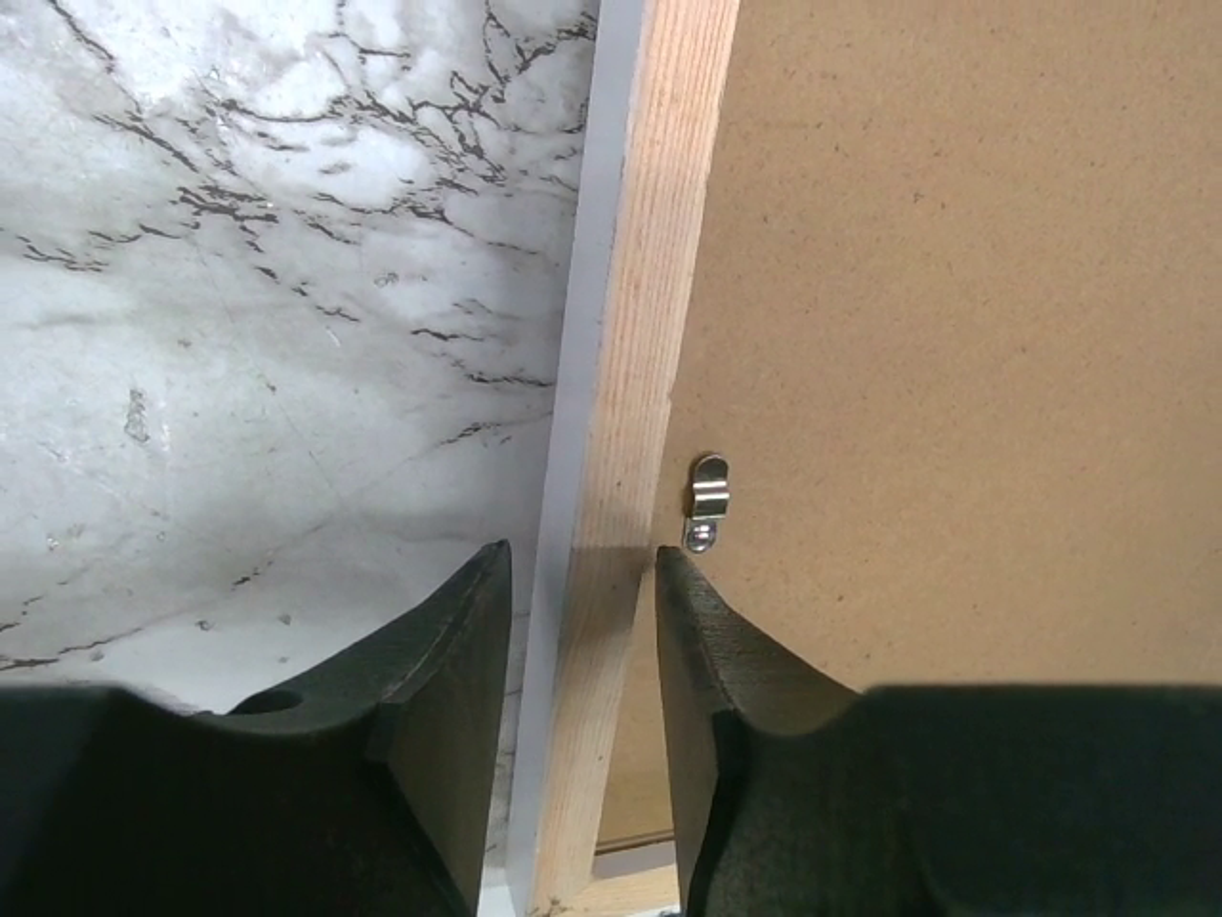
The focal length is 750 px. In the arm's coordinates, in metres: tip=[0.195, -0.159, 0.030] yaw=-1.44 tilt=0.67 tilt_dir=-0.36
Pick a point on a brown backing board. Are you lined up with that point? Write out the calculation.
Brown backing board: pixel (951, 362)
Where the gripper would land, going straight down: (583, 562)
Error right in the image ≈ 0.084 m
Error up in the image ≈ 0.036 m
Image right, in the arm's axes = (cos(yaw), sin(yaw)) = (cos(-1.44), sin(-1.44)) = (0.130, -0.991)
Image up, in the arm's axes = (-sin(yaw), cos(yaw)) = (0.991, 0.130)
Move = error right · image right + error up · image up = 0.084 · (0.130, -0.991) + 0.036 · (0.991, 0.130) = (0.047, -0.079) m
Target = tip + move = (0.195, -0.159) + (0.047, -0.079) = (0.242, -0.238) m
Length of the move = √(0.047² + (-0.079)²) = 0.092 m
Lined up (within 0.02 m)? 0.092 ≥ 0.02, so no
